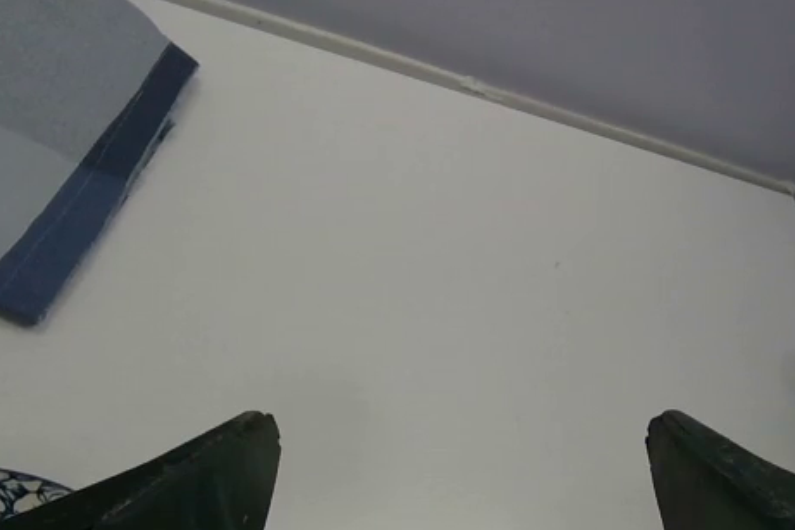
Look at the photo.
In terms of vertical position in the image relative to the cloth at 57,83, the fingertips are further down.
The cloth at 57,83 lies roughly 419 millimetres from the fingertips.
